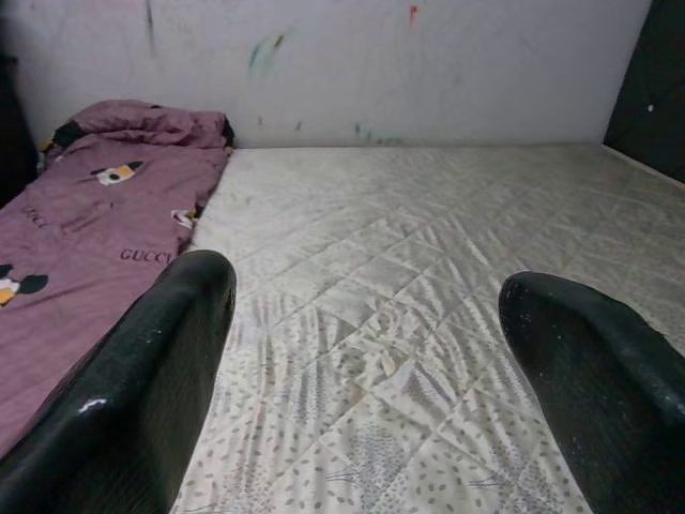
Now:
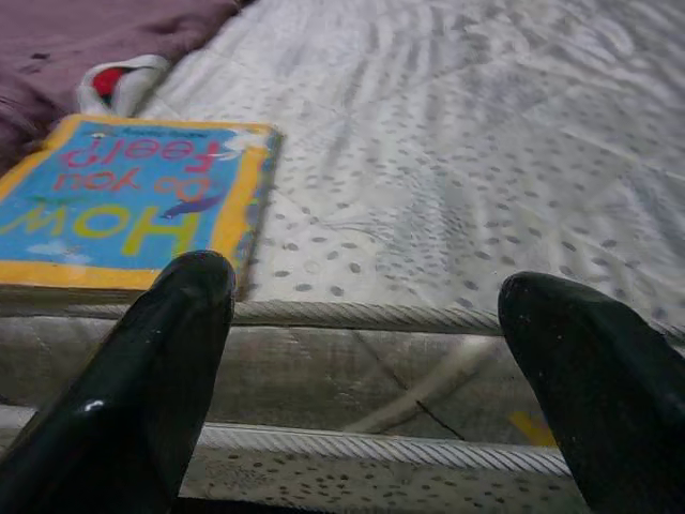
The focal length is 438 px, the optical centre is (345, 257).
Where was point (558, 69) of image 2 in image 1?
[414, 410]
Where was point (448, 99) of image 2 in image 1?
[329, 470]
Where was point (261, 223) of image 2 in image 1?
out of view
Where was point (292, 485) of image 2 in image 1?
out of view
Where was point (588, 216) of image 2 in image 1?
out of view
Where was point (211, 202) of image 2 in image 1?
out of view
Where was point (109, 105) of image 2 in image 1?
out of view
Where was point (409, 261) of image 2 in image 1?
out of view
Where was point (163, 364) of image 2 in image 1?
on the gripper
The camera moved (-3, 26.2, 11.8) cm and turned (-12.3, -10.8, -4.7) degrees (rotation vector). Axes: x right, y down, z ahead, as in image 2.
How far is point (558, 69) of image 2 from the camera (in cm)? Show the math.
Match in image 1: (414, 410)
Lens distortion: small
Without the rotation = (414, 410) rotated by (12.3, 10.8, 4.7) degrees = (487, 323)
Shift in y = 323 − 69 = 254 px
Pixels from centre = 323 − 257 = 66 px
Depth = (focal length × move down − pixels from centre × move ahead) ÷ shift = (438 × 26.2 − 66 × 11.8) ÷ 254 = (11475.6 − 778.8) ÷ 254 = 10696.8 ÷ 254 = 42.1 cm
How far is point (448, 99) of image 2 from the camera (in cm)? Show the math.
Match in image 1: (329, 470)
Lens distortion: small
Without the rotation = (329, 470) rotated by (12.3, 10.8, 4.7) degrees = (398, 366)
Shift in y = 366 − 99 = 267 px
Pixels from centre = 366 − 257 = 109 px
Depth = (focal length × move down − pixels from centre × move ahead) ÷ shift = (438 × 26.2 − 109 × 11.8) ÷ 267 = (11475.6 − 1286.2) ÷ 267 = 10189.4 ÷ 267 = 38.2 cm
